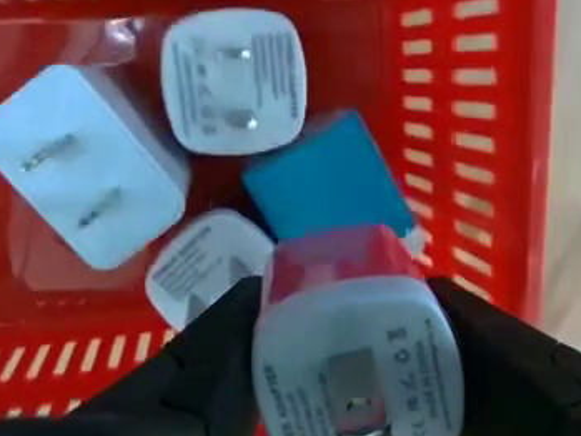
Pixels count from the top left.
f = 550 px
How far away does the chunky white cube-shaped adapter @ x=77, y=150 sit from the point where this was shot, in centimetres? Depth: 10.4 cm.
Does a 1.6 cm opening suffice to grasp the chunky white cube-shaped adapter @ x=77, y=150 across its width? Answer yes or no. No.
